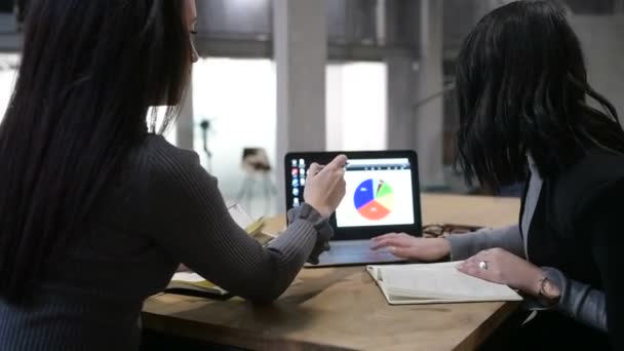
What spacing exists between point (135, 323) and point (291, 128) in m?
2.17

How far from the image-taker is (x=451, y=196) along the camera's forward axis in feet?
8.96

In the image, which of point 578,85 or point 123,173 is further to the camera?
point 578,85

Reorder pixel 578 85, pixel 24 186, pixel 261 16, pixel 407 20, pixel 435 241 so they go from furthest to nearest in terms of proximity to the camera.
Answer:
pixel 407 20 > pixel 261 16 > pixel 435 241 > pixel 578 85 > pixel 24 186

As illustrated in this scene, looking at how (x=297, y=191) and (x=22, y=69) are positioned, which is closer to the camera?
(x=22, y=69)

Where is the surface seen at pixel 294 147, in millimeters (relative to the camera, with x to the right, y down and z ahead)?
(-85, -133, 3186)

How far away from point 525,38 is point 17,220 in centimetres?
94

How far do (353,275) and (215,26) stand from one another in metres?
2.97

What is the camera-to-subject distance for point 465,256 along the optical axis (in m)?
1.57

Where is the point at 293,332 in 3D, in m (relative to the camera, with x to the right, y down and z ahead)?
(-0.03, 0.25, 1.08)

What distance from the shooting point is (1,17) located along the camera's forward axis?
133 inches

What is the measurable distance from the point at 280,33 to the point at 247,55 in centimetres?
118

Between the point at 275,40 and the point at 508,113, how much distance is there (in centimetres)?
206

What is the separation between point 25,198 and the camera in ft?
3.11

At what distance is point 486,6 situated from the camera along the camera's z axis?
4871mm

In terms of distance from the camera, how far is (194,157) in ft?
3.33

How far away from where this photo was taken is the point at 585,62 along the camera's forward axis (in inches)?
52.7

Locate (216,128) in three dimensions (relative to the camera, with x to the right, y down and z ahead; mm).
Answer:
(-613, -298, 4316)

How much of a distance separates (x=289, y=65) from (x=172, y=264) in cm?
217

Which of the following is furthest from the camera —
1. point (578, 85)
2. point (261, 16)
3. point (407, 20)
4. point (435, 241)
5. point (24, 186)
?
point (407, 20)

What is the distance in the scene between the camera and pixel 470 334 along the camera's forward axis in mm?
1057

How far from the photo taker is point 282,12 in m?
3.11

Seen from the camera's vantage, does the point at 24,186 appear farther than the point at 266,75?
No
